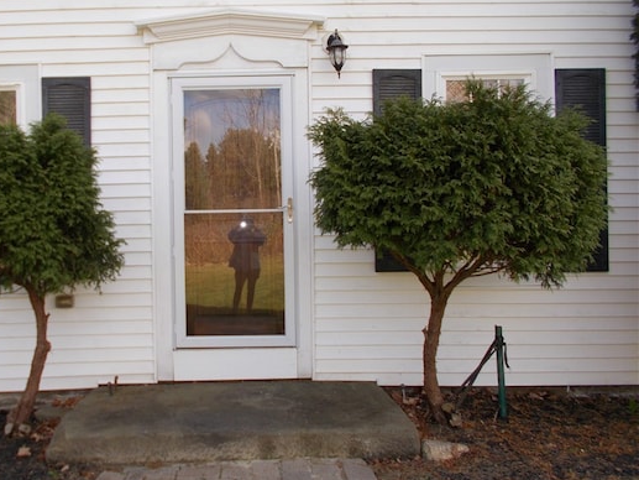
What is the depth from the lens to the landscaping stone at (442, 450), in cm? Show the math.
Opposite edges: (421, 446), (468, 451)
Real size parallel to the image plane ≈ 28.1 cm
Size in pixels = sqrt((468 - 421)^2 + (451 - 446)^2) = 47 px
Focal length ≈ 520 px
Depth = focal length * real size / size in pixels = 520 * 28.1 / 47 = 310.9 cm
